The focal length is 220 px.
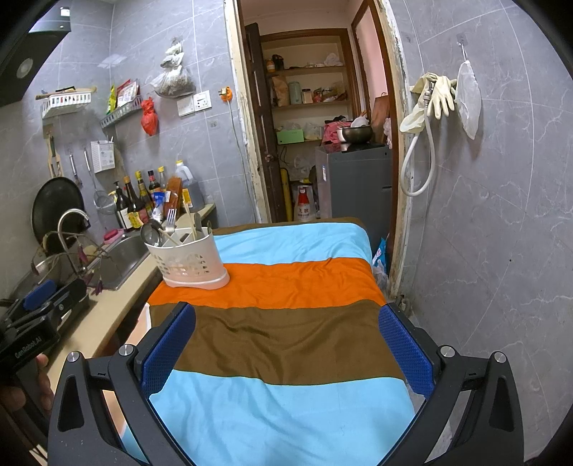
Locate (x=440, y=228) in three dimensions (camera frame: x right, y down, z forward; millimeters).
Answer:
(720, -49, 829)

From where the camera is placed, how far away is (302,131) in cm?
190.6

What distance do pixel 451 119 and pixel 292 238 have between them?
2.580 feet

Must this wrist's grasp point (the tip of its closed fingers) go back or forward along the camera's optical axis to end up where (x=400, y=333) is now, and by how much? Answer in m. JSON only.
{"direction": "back", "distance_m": 0.047}

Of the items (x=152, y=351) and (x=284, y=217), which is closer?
(x=152, y=351)

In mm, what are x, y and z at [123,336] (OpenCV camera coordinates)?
(-401, 240, 399)

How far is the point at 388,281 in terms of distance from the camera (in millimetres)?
1286

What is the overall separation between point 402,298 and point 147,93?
190.5cm

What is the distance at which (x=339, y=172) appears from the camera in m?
1.283

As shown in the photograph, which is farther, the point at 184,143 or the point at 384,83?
the point at 384,83

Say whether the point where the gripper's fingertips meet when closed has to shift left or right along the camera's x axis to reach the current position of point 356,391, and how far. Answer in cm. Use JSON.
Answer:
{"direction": "right", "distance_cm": 9.6}

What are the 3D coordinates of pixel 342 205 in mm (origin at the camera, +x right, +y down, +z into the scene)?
(379, -224, 1393)

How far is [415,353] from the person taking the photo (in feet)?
0.225

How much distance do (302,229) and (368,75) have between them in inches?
68.33

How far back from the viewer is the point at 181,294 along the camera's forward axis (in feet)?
1.526

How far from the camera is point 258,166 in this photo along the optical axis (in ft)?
3.229

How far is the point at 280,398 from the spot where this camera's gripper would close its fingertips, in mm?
208

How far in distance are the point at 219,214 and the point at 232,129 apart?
428 mm

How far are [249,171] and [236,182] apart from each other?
0.084 m

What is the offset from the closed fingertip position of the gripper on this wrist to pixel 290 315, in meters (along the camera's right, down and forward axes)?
(0.009, 0.101, 0.252)

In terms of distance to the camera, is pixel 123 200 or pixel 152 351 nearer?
pixel 152 351

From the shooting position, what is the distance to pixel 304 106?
1.944m

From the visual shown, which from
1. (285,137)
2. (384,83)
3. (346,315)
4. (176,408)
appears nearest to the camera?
(176,408)

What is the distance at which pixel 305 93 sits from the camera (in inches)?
72.52

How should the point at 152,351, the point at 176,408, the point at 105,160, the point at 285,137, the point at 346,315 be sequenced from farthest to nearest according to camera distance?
the point at 285,137 > the point at 105,160 > the point at 346,315 > the point at 176,408 > the point at 152,351

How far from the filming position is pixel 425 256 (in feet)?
3.308

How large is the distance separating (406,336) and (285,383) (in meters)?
0.247
